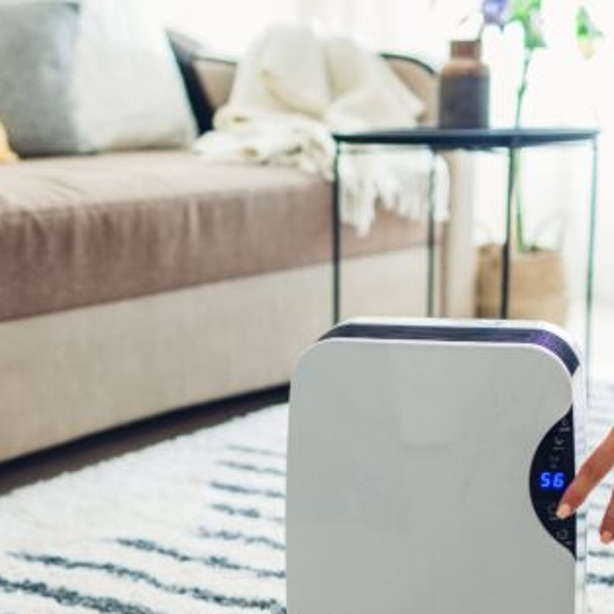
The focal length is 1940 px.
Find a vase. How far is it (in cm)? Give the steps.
Location: (463, 89)
Edges: (461, 128), (467, 40)
Apparent span = sqrt((467 - 461)**2 + (128 - 40)**2) = 88 px
Actual span ~ 16.4 cm
Distance from the camera = focal length * actual span / apparent span = 1940 * 16.4 / 88 = 361.5 cm
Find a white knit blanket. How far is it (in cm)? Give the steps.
Location: (316, 108)
Edges: (238, 67), (446, 199)
Apparent span = sqrt((446 - 238)**2 + (199 - 67)**2) = 246 px
Actual span ~ 52.1 cm
Distance from the camera = focal length * actual span / apparent span = 1940 * 52.1 / 246 = 410.9 cm
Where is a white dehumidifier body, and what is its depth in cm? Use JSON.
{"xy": [436, 540], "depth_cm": 222.1}
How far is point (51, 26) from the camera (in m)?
3.920
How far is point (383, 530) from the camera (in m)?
2.235
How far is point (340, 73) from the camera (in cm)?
420.5
